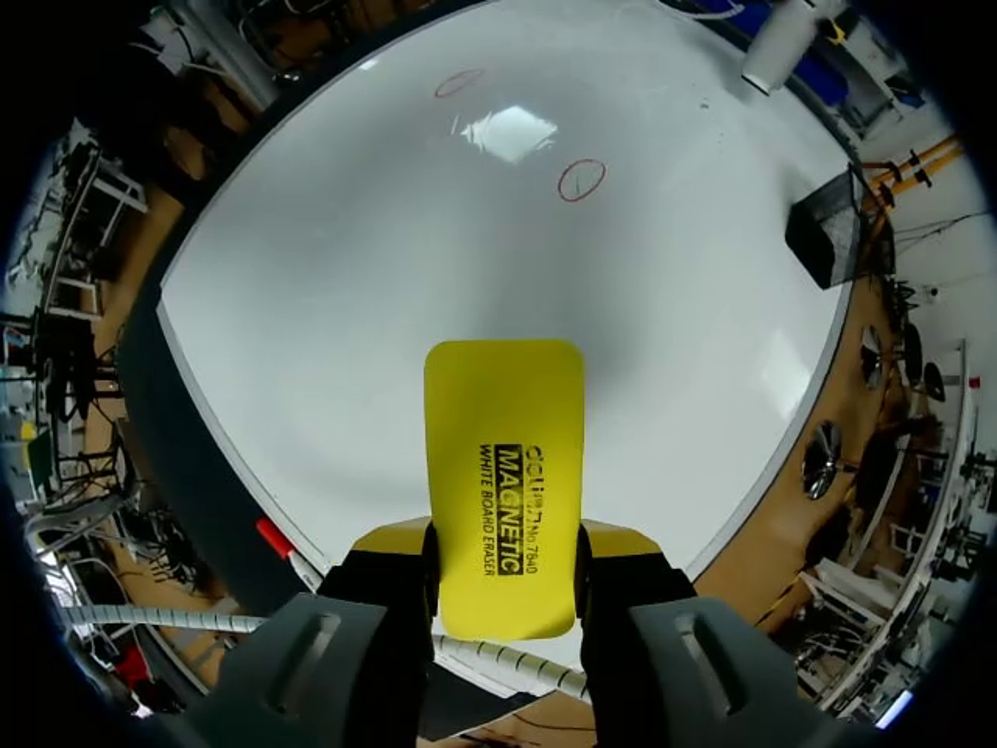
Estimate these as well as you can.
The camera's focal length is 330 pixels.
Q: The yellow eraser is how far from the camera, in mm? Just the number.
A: 93
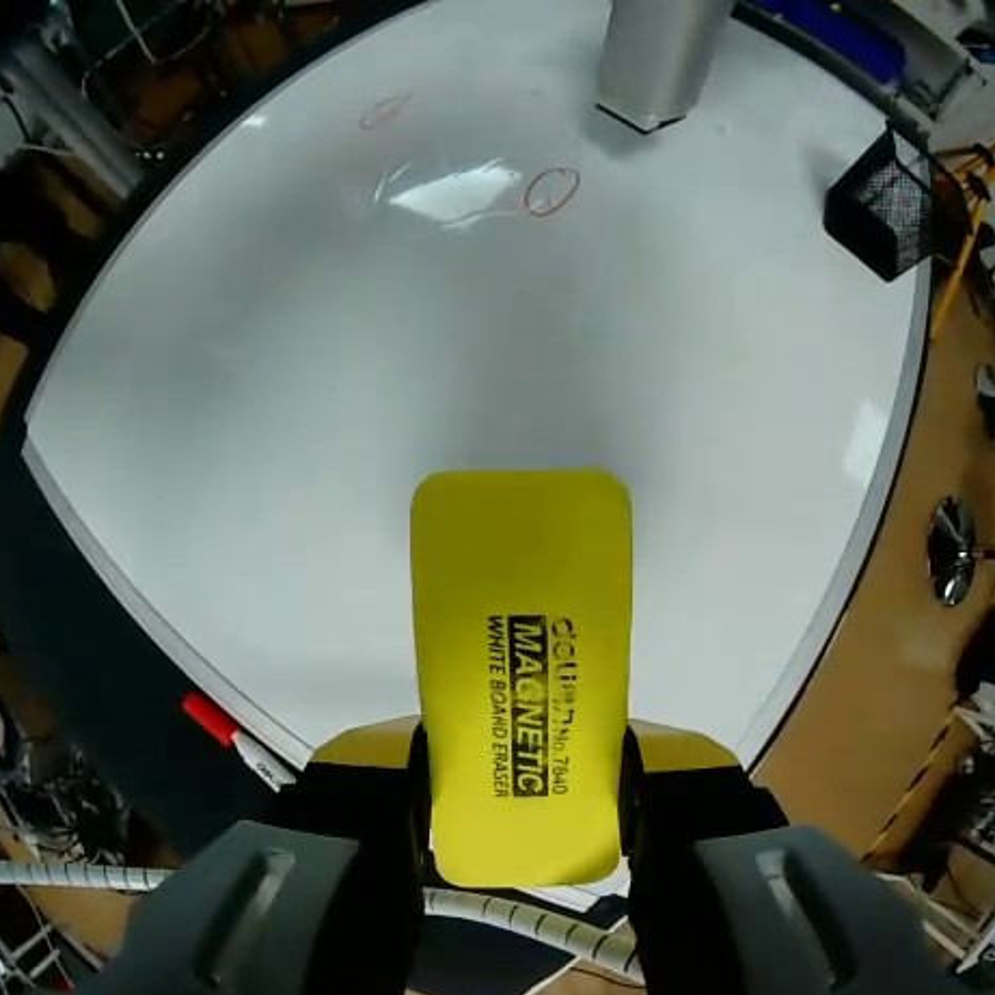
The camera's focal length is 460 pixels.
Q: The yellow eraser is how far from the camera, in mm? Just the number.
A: 93
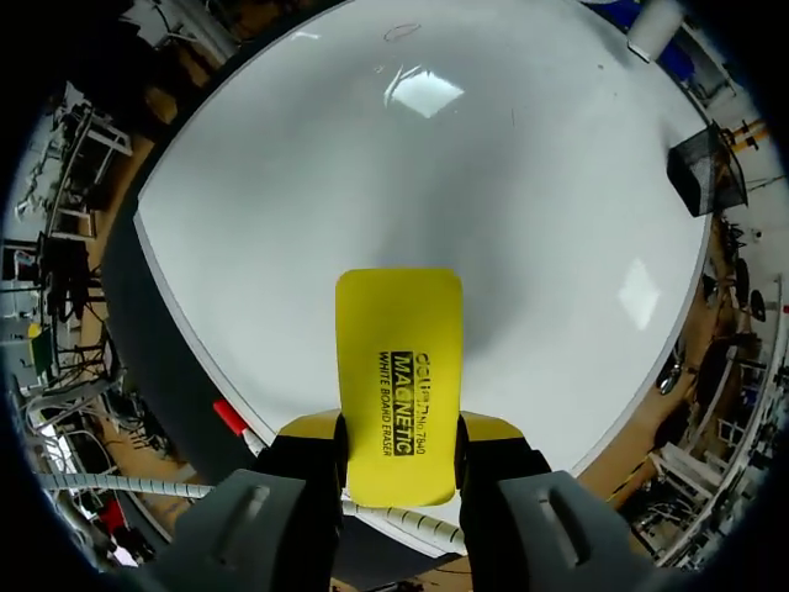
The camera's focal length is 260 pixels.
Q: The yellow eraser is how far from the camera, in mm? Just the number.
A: 91
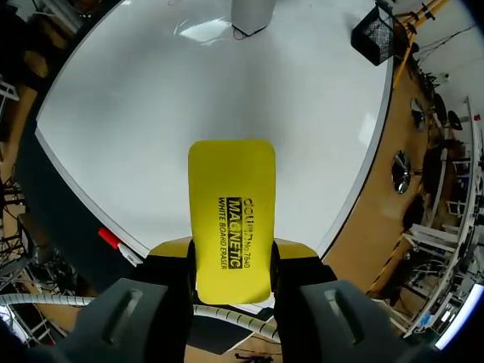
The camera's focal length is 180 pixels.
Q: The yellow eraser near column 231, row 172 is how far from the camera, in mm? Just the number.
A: 92
